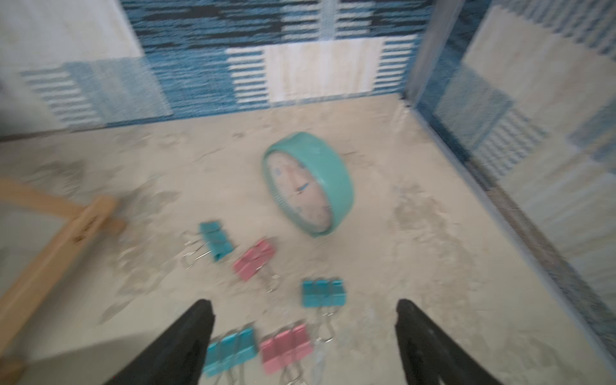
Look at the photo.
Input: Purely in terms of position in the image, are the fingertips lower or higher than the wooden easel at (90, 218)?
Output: Lower.
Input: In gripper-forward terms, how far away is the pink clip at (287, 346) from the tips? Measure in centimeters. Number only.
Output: 7.2
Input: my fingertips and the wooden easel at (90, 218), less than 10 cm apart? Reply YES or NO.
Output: NO.
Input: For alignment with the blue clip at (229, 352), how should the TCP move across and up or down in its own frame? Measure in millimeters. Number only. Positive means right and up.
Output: [-77, -150]
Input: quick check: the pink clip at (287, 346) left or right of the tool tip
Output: left
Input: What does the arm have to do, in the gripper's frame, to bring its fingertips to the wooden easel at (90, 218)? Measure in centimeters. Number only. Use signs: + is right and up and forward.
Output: [-25.6, -5.5, 15.1]
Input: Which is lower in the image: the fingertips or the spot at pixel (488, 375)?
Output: The spot at pixel (488, 375).
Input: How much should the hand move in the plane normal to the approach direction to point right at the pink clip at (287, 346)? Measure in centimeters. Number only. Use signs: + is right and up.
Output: [-1.8, -15.0]
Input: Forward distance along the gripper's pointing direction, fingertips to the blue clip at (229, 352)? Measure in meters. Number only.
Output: 0.066
